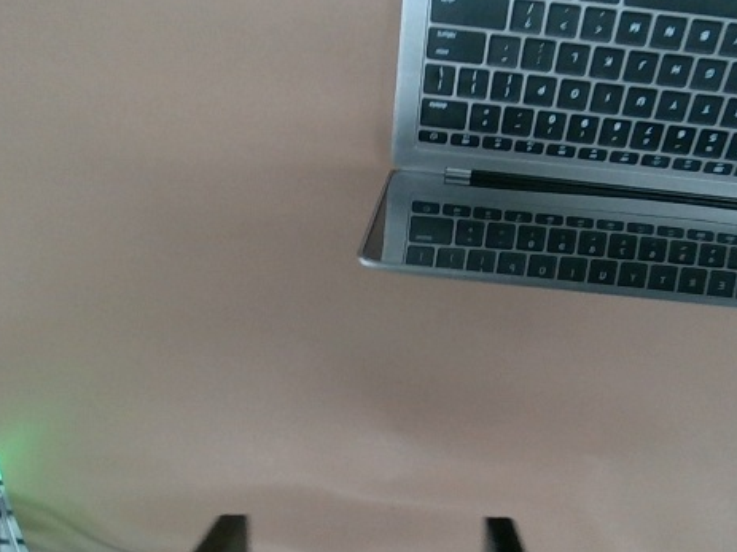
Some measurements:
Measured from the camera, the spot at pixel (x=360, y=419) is 47 cm away.
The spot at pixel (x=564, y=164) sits 36 cm from the camera.
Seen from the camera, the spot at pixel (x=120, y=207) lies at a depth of 41 cm.
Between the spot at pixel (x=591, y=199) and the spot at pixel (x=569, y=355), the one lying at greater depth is the spot at pixel (x=569, y=355).
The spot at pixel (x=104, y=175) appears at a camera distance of 40 cm.
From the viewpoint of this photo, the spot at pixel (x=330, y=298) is 42 cm away.
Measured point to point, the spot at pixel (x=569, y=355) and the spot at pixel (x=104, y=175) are 33 cm apart.
